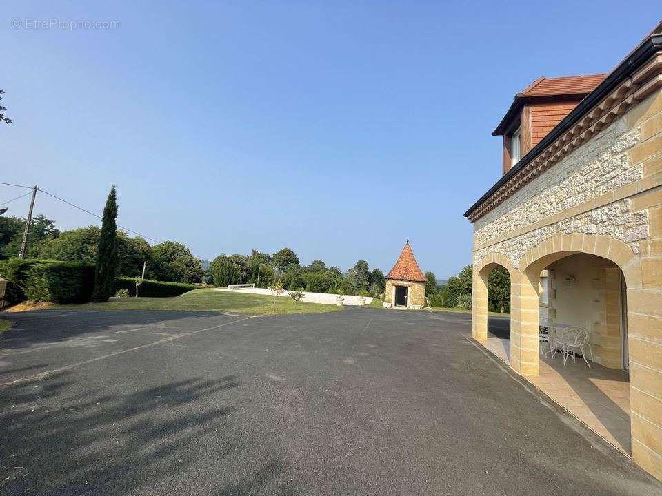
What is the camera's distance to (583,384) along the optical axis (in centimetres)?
604

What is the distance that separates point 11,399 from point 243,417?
3.31 meters

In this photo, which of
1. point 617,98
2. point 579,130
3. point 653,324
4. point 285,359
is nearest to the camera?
point 653,324

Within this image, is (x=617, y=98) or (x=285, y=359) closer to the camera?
(x=617, y=98)

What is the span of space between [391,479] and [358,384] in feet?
8.57

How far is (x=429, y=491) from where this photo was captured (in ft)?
8.70

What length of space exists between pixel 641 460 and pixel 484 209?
7825mm

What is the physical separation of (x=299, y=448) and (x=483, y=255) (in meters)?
8.92

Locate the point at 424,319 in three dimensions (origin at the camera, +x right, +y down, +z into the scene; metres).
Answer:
(5.26, 4.06, 16.38)

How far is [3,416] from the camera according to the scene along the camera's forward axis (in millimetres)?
3586

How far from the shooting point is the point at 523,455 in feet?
11.1

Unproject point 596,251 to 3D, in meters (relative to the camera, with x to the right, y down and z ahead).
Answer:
(3.89, 0.06, 4.27)

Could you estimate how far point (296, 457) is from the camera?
10.1ft

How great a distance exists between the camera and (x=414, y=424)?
155 inches

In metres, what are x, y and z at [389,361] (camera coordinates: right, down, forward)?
(1.43, 2.79, 7.15)

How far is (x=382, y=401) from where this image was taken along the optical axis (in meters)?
4.66

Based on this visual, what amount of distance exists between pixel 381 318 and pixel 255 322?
7.16 m

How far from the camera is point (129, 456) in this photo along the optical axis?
9.62 ft

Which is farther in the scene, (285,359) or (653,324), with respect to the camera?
(285,359)

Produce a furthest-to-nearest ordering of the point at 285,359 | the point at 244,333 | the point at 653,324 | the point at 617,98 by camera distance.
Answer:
the point at 244,333 → the point at 285,359 → the point at 617,98 → the point at 653,324

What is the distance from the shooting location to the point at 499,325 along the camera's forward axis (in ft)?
49.7

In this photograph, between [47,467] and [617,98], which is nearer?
[47,467]

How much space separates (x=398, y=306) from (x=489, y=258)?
19142mm
